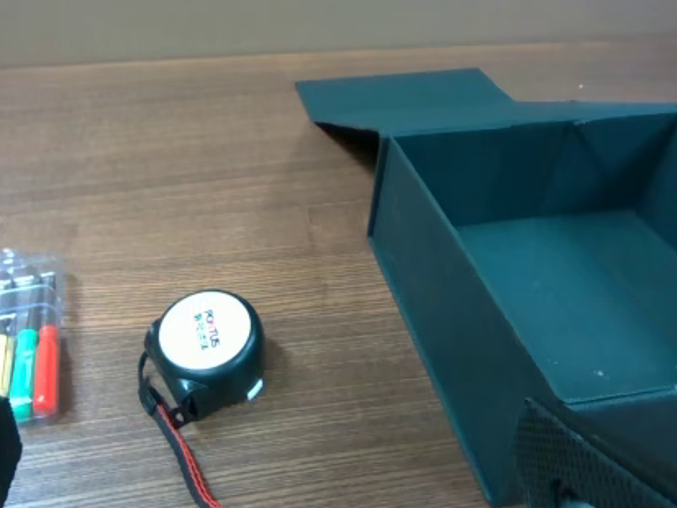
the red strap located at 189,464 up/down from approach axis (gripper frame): down 5 inches
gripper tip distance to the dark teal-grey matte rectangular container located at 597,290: 12 inches
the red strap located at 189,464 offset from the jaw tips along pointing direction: 4 inches
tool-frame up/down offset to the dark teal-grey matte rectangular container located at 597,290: down 4 inches
